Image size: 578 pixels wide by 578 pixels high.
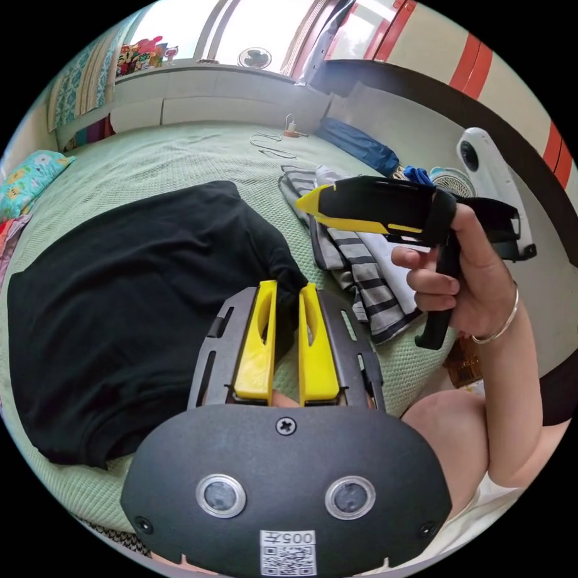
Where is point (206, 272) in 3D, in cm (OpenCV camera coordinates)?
(-10.7, -2.1, 21.5)

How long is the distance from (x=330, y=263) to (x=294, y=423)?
0.226m

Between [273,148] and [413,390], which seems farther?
[273,148]

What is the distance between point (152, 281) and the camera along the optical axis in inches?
7.30

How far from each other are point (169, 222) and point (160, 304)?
14.6cm

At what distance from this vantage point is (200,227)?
244 mm

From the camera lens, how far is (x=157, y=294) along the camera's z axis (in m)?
0.180

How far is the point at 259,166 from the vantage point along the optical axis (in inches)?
17.33

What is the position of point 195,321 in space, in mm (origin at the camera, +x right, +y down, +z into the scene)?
(-107, 37, 183)

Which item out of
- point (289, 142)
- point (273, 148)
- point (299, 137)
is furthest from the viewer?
point (299, 137)

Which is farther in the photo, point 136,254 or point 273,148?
point 273,148

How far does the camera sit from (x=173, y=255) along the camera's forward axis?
0.209 m

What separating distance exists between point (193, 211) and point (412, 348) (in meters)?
0.437

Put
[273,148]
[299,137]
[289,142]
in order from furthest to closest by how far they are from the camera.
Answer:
[299,137]
[289,142]
[273,148]

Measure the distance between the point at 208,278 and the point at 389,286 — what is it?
0.883 ft

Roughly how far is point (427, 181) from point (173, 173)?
2.083 ft

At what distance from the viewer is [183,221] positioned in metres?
0.244

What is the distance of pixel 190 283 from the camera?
20.2 centimetres

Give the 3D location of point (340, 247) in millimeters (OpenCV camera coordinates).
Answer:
(78, -62, 256)

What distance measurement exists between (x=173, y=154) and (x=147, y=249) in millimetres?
469

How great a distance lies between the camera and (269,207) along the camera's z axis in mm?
330

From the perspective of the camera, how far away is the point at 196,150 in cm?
45.3

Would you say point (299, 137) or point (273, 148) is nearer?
point (273, 148)
